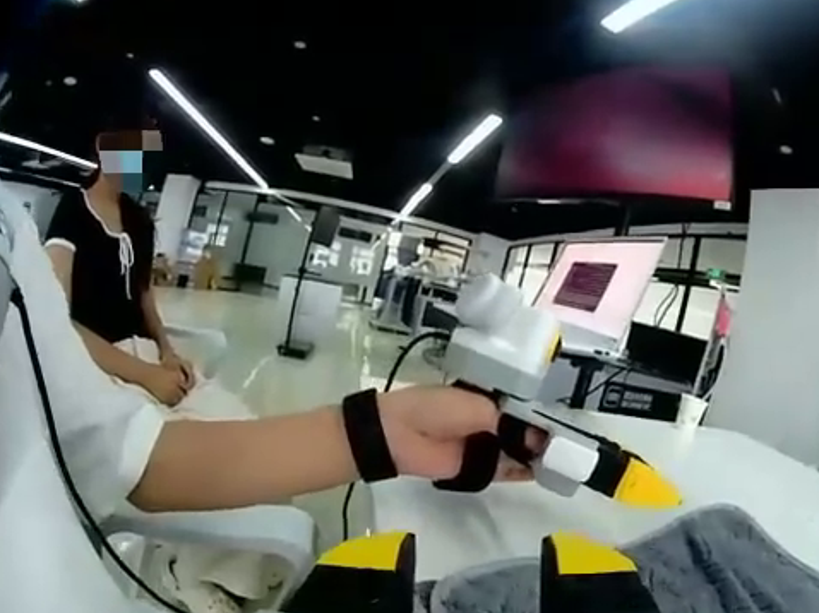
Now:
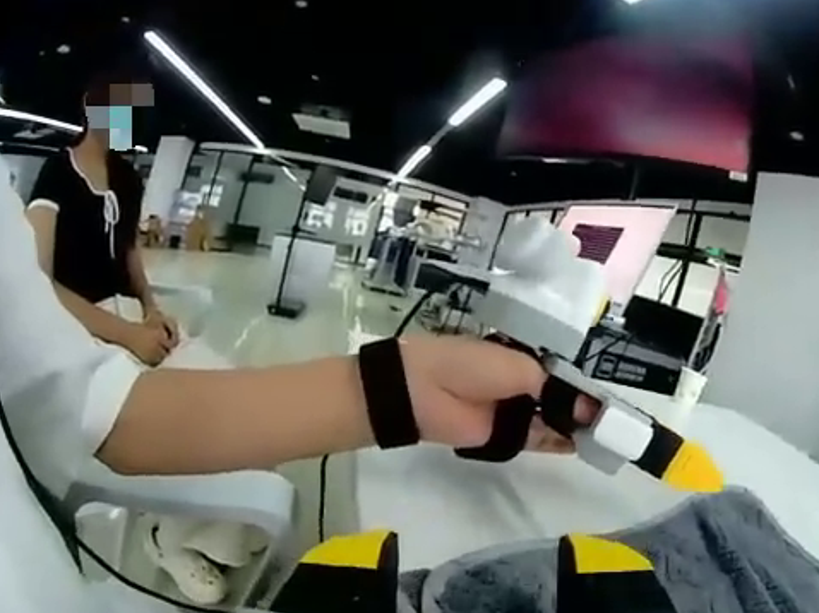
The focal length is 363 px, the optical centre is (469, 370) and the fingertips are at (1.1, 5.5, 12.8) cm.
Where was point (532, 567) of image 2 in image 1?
[526, 581]
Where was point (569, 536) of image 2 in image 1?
[552, 537]
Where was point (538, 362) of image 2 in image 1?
[493, 402]
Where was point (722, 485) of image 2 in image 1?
[689, 500]
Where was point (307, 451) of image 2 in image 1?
[307, 486]
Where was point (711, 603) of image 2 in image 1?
[694, 609]
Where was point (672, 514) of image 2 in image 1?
[660, 533]
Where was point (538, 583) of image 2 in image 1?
[529, 590]
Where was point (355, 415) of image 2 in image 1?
[342, 454]
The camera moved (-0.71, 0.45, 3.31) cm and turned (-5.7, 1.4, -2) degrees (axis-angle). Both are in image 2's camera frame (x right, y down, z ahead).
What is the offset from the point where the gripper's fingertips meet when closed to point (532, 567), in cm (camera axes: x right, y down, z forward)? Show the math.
Same point in image 1: (526, 581)
Lens distortion: too large to triangulate
Estimated depth ≈ 14.4 cm
Right of the camera ≈ 2.8 cm
Down from the camera ≈ 8.9 cm
From the fingertips = (right, down, depth) - fingertips = (2.8, 8.9, 14.4) - (1.1, 5.5, 12.8) = (1.7, 3.4, 1.6) cm
Would the fingertips close on that exact spot? no
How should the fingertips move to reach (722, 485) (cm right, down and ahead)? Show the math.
Same point in image 1: (689, 500)
Lens distortion: too large to triangulate
Estimated depth ≈ 17.2 cm
Right of the camera ≈ 15.3 cm
Down from the camera ≈ 7.0 cm
From the fingertips = (right, down, depth) - fingertips = (15.3, 7.0, 17.2) - (1.1, 5.5, 12.8) = (14.2, 1.5, 4.4) cm
Would the fingertips close on that exact spot? no
